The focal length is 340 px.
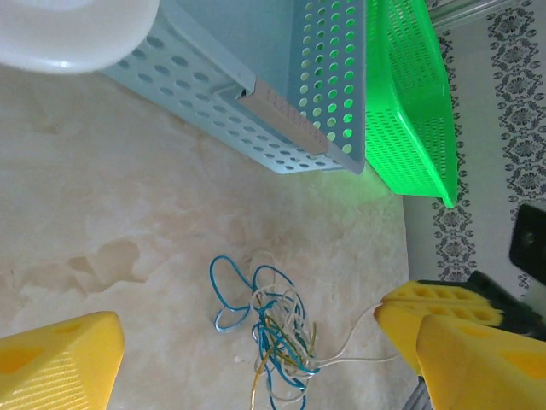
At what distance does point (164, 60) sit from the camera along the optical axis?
0.550ft

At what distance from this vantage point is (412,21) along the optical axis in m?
0.511

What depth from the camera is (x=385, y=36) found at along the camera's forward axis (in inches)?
12.57

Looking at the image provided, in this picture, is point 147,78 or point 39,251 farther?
point 147,78

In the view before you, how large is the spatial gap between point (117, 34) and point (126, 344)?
0.165 meters

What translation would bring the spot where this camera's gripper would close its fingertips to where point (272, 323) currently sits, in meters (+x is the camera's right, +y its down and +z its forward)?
(0.004, 0.064, 0.193)

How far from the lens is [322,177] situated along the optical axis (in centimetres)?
39.6

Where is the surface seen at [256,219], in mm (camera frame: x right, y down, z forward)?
(-9, 10, 292)

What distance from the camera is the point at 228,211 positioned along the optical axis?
26.5 centimetres

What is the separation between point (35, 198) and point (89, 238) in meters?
0.032

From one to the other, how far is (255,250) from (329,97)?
6.18 inches

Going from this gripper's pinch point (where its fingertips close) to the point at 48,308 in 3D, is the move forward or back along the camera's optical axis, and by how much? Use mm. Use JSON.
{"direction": "forward", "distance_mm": 66}

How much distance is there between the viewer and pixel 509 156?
2.035ft

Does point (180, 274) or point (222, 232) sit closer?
point (180, 274)

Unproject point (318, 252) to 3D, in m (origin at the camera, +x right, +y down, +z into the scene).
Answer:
(0.057, 0.049, 0.371)

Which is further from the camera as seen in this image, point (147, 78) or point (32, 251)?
point (147, 78)

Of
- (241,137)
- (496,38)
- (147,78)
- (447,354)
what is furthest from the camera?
(496,38)

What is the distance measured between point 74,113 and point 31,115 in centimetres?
2.1

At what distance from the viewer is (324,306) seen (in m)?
0.372

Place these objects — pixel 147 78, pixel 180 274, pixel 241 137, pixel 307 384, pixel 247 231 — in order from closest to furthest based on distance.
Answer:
pixel 147 78
pixel 180 274
pixel 241 137
pixel 247 231
pixel 307 384

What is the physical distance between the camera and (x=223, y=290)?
25.2 cm

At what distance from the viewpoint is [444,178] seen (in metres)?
0.587

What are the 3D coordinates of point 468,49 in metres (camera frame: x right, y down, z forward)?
(0.406, -0.318, 0.668)

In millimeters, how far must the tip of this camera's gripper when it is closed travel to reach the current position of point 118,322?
43

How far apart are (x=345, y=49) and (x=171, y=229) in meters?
0.234

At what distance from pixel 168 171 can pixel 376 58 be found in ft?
0.760

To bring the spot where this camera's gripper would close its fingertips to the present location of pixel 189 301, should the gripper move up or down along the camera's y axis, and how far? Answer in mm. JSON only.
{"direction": "down", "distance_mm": 29}
